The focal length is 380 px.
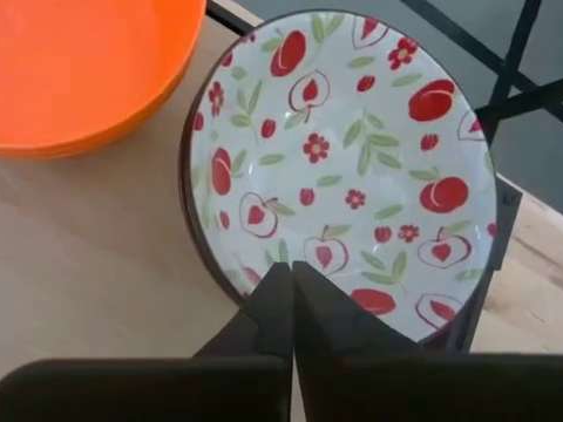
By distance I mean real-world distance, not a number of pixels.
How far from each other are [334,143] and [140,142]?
0.304ft

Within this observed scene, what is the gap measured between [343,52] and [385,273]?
0.328 feet

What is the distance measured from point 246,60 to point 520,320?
0.257 meters

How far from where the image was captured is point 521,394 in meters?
0.037

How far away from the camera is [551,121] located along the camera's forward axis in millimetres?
1539

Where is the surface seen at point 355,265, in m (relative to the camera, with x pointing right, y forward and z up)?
(0.035, 0.183, -0.026)

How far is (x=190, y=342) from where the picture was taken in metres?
0.170

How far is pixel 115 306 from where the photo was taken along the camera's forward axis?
0.161 metres

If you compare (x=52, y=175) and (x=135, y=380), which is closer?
(x=135, y=380)

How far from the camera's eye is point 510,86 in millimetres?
1478

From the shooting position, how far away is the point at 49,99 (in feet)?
0.495

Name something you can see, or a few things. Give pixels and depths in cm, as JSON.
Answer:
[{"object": "white floral bowl", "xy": [353, 164], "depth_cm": 19.2}]

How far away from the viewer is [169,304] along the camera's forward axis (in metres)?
0.169

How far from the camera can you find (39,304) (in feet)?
0.494

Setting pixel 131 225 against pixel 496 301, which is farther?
pixel 496 301

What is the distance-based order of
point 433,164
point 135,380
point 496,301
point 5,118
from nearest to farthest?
point 135,380
point 5,118
point 433,164
point 496,301

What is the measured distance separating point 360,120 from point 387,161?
0.079 ft

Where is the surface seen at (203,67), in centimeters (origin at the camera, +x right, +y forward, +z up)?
(-3.8, 18.4, 7.0)
